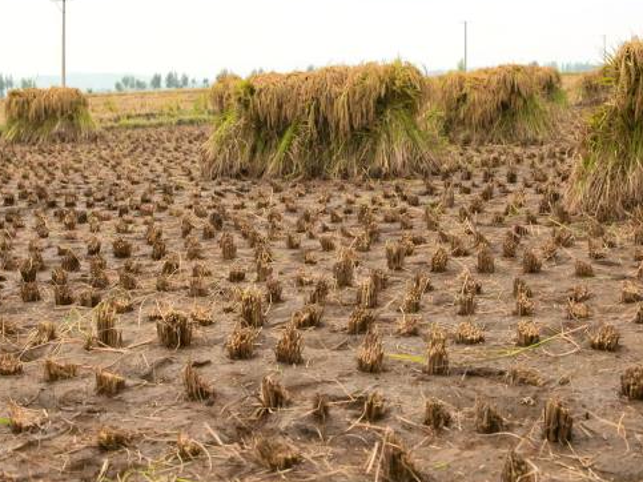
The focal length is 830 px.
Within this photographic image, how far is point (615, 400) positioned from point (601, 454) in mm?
443

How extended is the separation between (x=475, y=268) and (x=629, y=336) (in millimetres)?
1574

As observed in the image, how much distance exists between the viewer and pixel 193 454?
113 inches

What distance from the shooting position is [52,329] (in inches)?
164

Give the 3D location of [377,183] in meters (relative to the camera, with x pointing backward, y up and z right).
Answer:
(-9.79, 0.68, 0.66)

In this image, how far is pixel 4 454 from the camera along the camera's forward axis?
2912mm

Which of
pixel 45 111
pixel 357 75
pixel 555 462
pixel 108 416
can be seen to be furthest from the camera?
pixel 45 111

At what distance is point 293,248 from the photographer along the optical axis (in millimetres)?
6260

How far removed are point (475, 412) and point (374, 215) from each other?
4695 mm

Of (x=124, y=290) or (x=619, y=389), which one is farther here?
(x=124, y=290)

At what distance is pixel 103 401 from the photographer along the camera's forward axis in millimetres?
3361

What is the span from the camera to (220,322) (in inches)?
171

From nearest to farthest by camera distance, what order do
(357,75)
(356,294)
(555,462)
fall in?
(555,462) → (356,294) → (357,75)

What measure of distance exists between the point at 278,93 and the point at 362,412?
26.2 feet

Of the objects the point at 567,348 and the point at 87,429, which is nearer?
the point at 87,429

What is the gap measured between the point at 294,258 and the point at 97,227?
7.17ft

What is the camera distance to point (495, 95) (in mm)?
15313

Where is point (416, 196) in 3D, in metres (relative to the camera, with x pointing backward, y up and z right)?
(-8.49, 0.46, 0.96)

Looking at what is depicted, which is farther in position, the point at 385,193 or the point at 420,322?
the point at 385,193

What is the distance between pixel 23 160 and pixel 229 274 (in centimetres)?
971

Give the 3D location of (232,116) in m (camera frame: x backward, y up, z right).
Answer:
(-11.15, 1.67, -1.20)

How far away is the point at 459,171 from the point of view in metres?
10.8

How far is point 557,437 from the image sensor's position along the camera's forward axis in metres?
2.85
